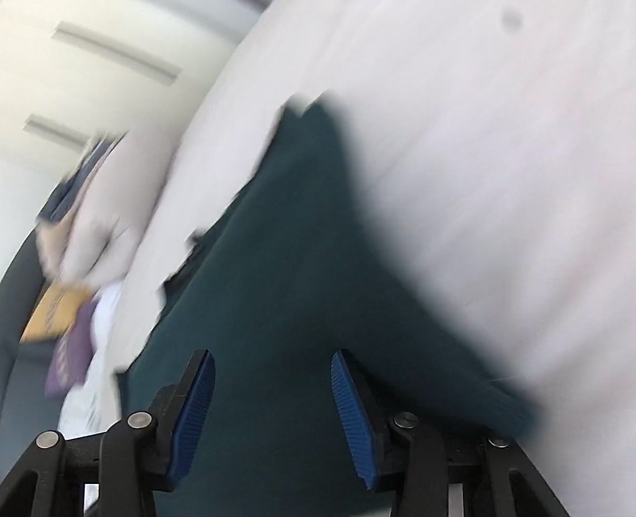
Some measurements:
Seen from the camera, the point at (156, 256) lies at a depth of 647 mm.
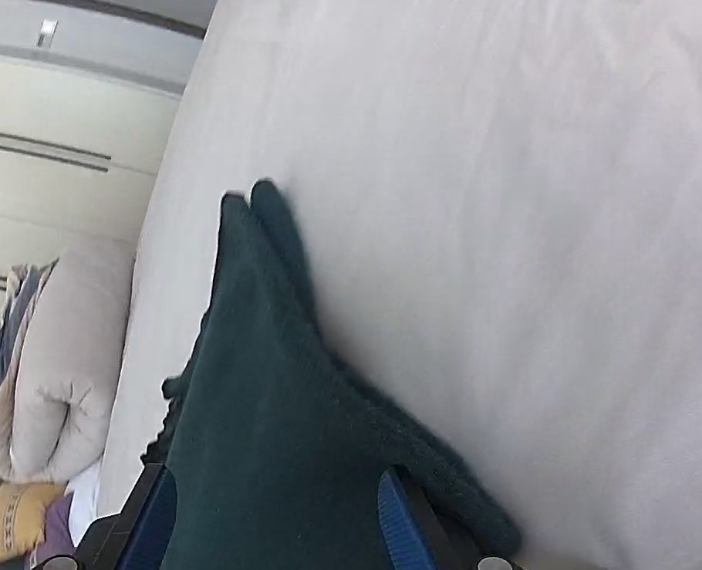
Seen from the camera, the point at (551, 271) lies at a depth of 97 mm.
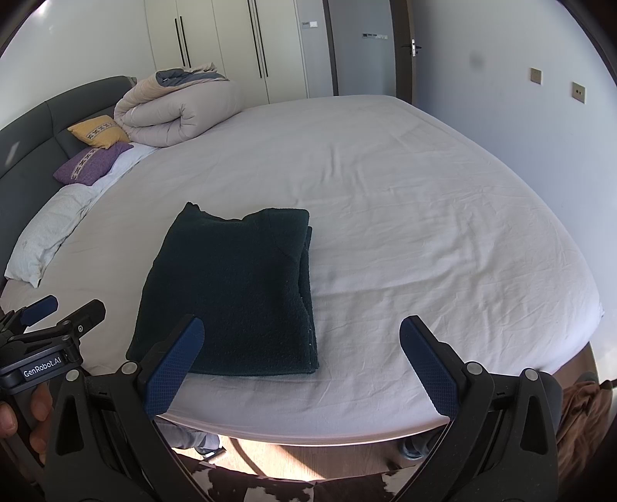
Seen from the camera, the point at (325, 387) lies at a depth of 203 mm.
